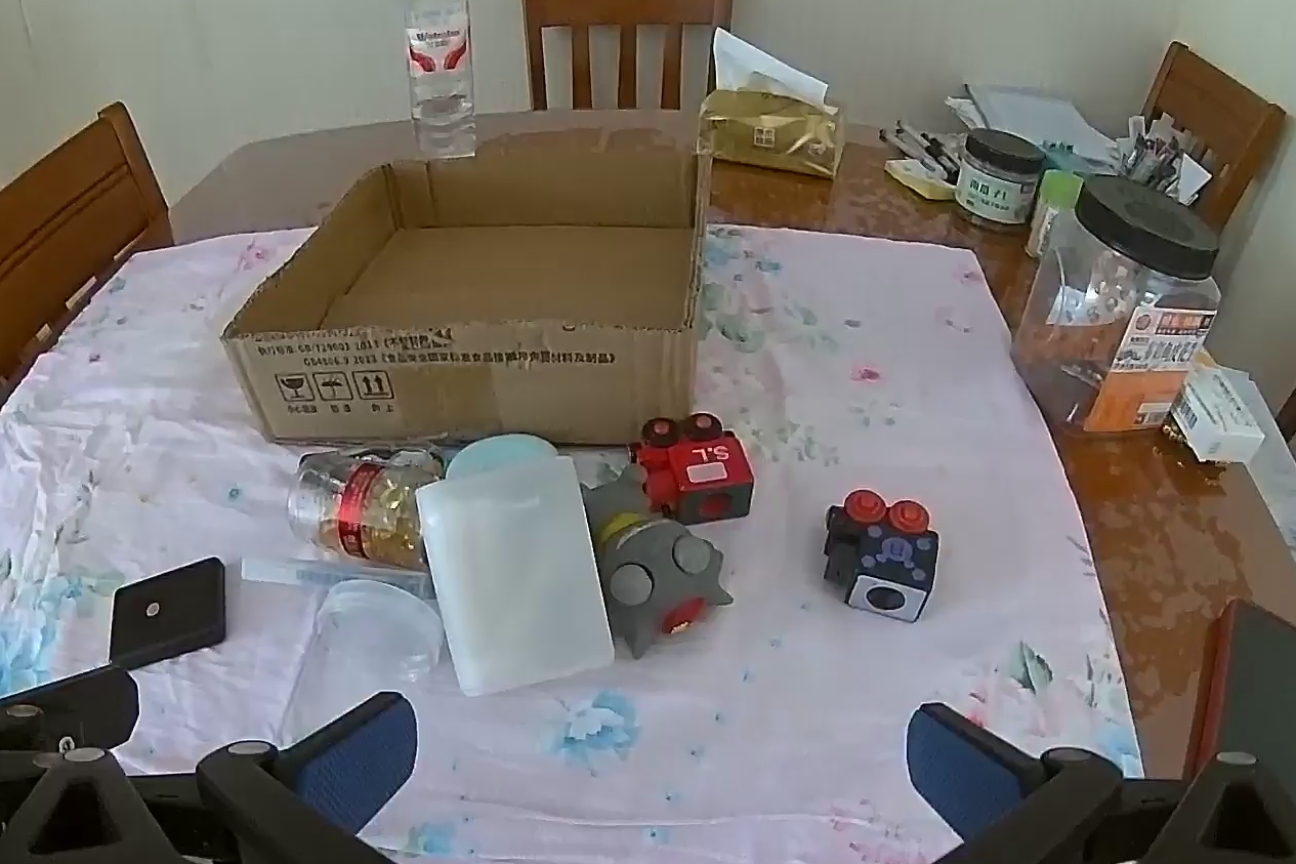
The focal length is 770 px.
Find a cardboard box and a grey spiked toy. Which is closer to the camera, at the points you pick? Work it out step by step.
Cardboard box: at (527, 289), depth ≈ 48.0 cm
Grey spiked toy: at (658, 571), depth ≈ 30.5 cm
Compare the depths: 30.5 < 48.0
Answer: grey spiked toy
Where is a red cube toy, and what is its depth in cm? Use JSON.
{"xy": [698, 475], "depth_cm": 35.0}
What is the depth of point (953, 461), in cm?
39.5
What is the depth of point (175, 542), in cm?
35.2
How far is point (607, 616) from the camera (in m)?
0.311
